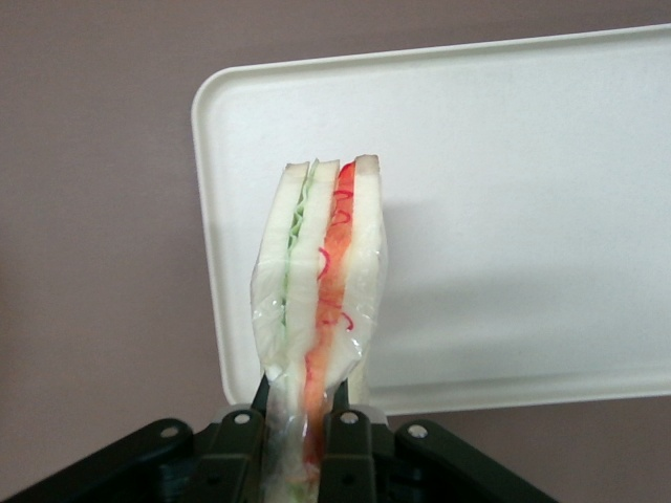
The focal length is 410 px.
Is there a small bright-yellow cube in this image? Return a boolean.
false
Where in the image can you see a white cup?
white cup not found
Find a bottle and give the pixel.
no bottle in view
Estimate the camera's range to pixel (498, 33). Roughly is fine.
0.29 m
